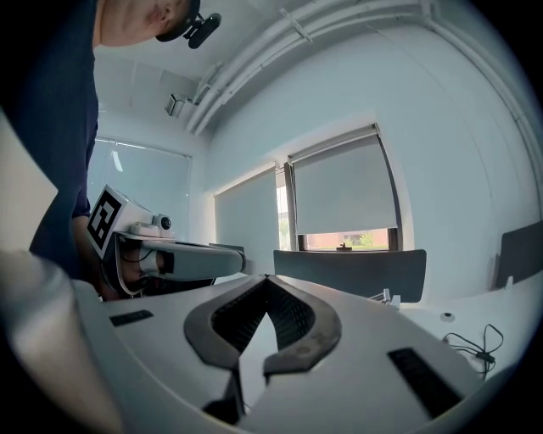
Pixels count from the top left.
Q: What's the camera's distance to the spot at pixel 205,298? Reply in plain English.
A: Roughly 6.4 cm from the viewpoint.
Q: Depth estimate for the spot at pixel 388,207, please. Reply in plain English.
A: About 62.7 cm.
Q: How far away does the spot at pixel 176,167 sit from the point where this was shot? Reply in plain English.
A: Around 160.4 cm.
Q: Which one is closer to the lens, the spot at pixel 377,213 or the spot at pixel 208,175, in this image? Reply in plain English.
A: Going with the spot at pixel 377,213.
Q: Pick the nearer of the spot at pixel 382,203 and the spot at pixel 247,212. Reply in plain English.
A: It's the spot at pixel 382,203.
